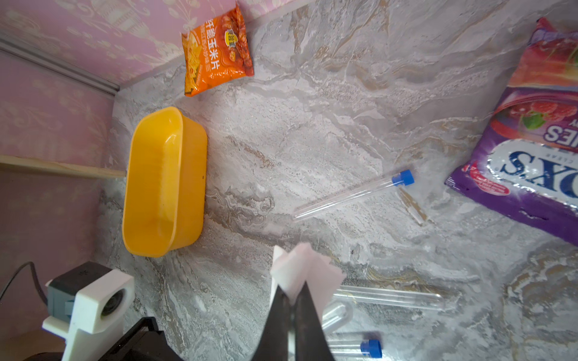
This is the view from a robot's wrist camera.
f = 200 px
[INFO] more distant of the folded white wipe at [305, 272] / the spot at pixel [264, 15]: The spot at pixel [264, 15]
[INFO] the spot at pixel [417, 39] camera distance: 25.0 cm
[INFO] shallower of the spot at pixel [235, 268] and the spot at pixel [454, 116]: The spot at pixel [454, 116]
[INFO] the spot at pixel [407, 66] z-depth: 25.1 cm
[INFO] nearer item, the spot at pixel [307, 300] vs the spot at pixel [354, 161]: The spot at pixel [307, 300]
